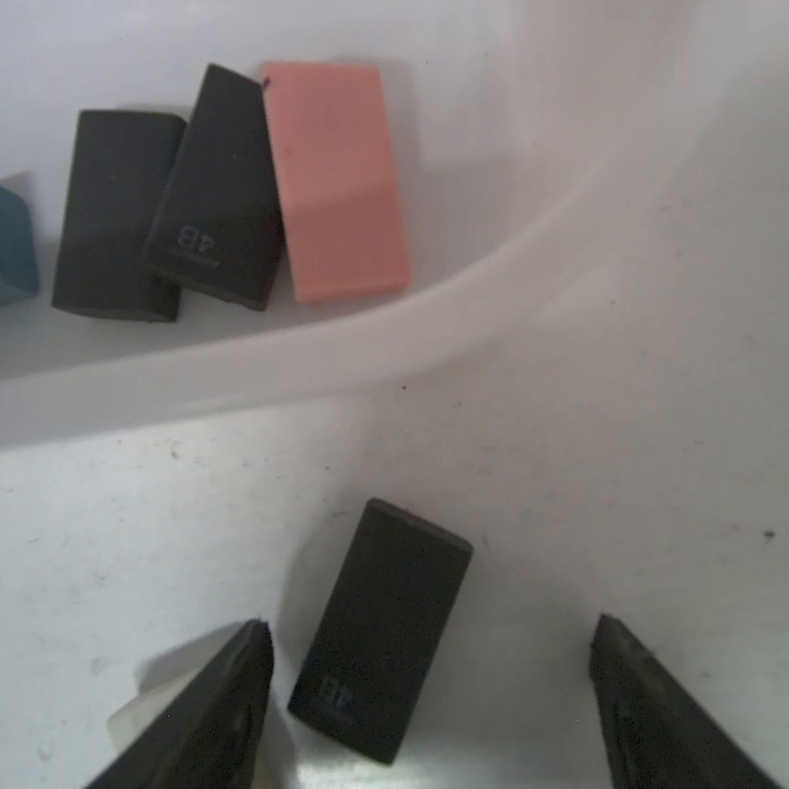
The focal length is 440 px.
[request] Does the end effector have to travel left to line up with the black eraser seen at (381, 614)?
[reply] Yes.
